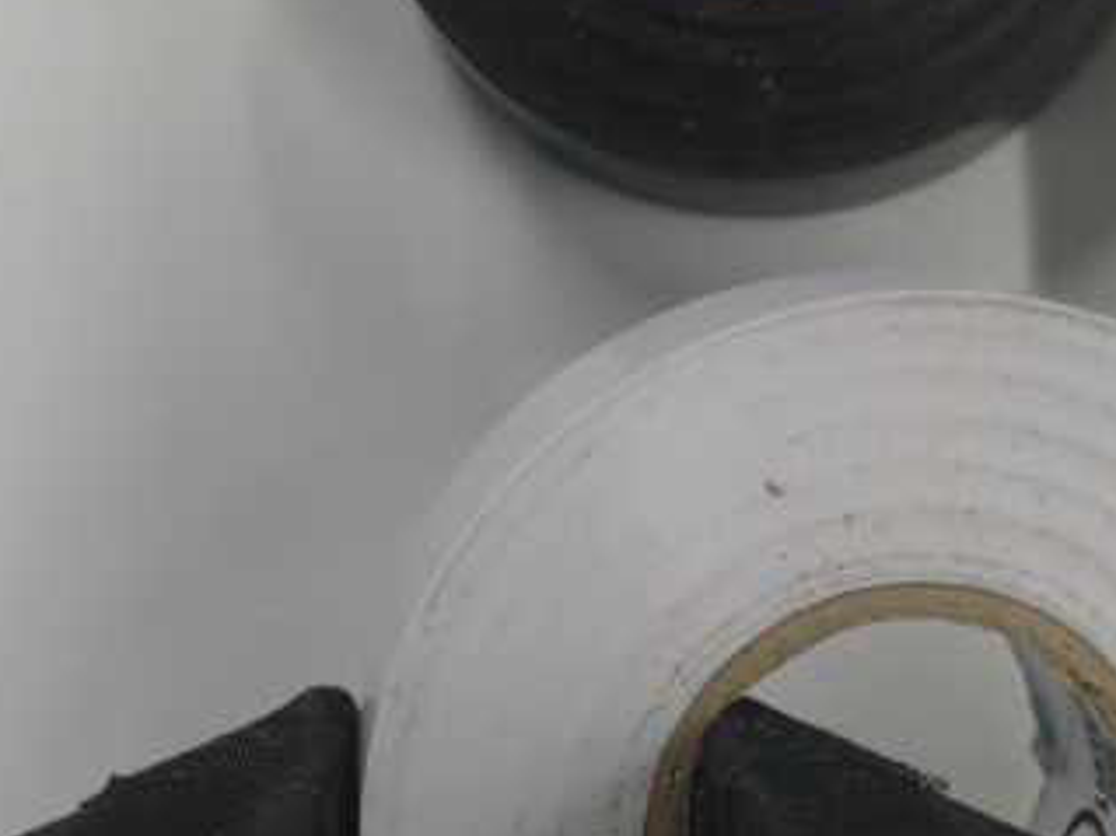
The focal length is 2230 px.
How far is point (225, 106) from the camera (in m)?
0.204
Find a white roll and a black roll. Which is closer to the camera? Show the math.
White roll: pixel (785, 463), depth ≈ 13.3 cm
Black roll: pixel (816, 71), depth ≈ 17.9 cm
Depths: 13.3 < 17.9
Closer: white roll
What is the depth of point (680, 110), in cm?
18.1
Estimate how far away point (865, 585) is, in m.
0.135
